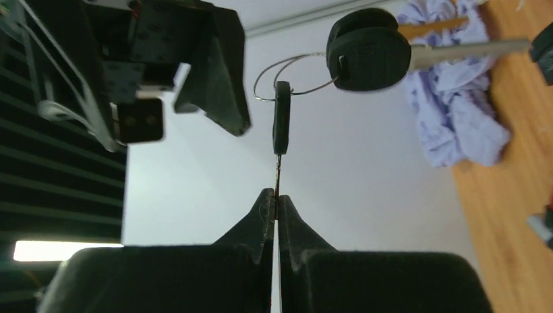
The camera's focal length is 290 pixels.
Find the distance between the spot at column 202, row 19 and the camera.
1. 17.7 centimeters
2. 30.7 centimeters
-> 1
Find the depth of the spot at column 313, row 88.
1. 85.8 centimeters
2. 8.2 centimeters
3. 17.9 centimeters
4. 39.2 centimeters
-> 1
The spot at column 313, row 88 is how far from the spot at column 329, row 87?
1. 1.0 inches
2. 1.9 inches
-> 2
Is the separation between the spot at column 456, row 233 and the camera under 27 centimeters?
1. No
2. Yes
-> 1
